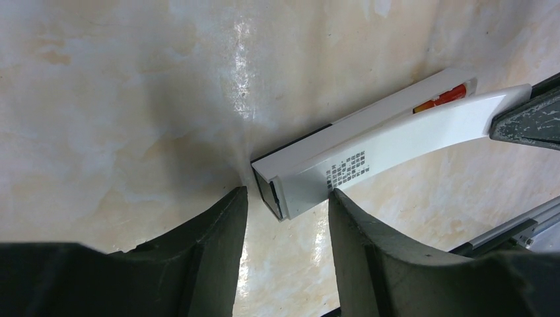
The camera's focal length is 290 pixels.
From the camera, how far is the spot at x=380, y=85? Answer: Approx. 6.7 inches.
Can you tell me which is farther away, the spot at x=70, y=133 or the spot at x=212, y=245? Answer: The spot at x=70, y=133.
Report the depth value at the spot at x=389, y=87. Answer: Approx. 6.9 inches.
In the actual world, the spot at x=380, y=85 is how far from the spot at x=371, y=280? Answer: Approx. 5.0 inches.
